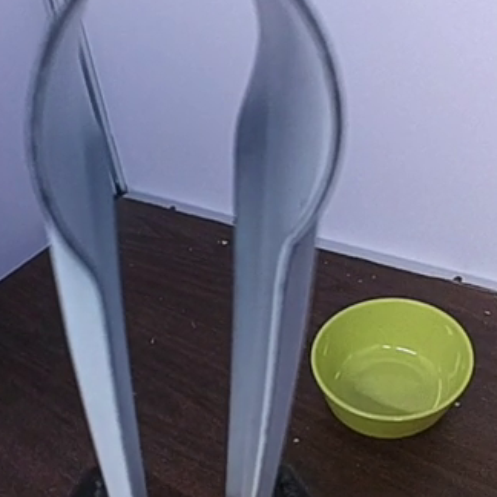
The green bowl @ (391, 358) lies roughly 31.9 centimeters from the fingertips.
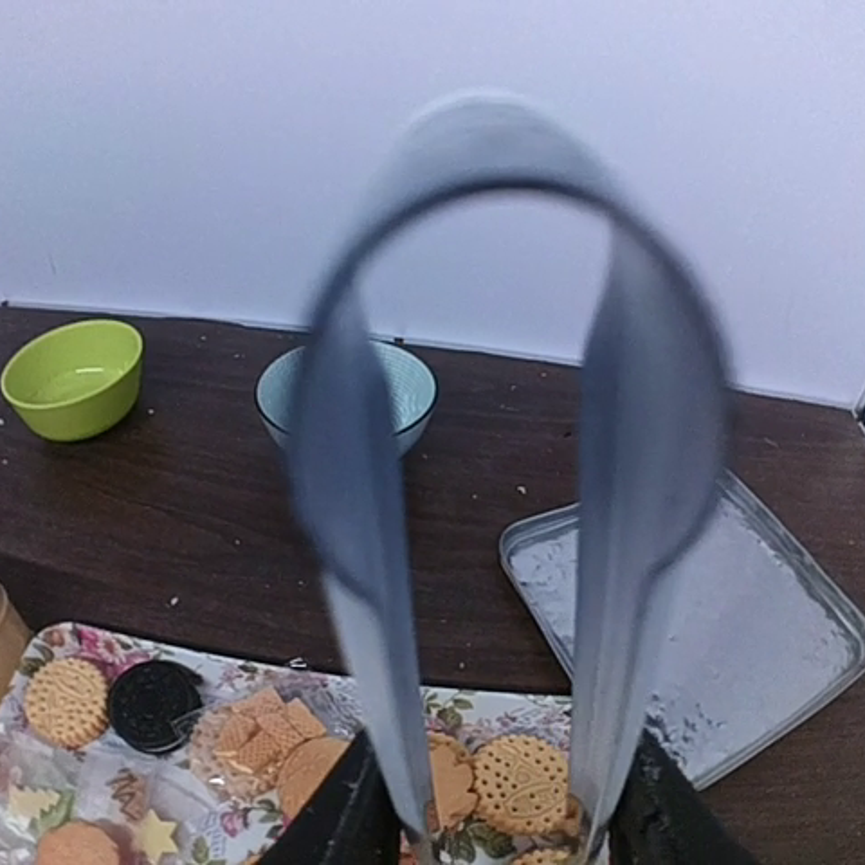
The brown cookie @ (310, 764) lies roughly 17.6 centimeters from the fingertips.
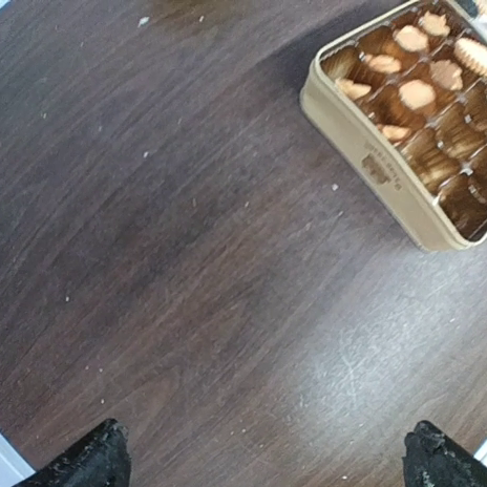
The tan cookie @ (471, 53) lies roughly 32.0 centimeters from the fingertips.
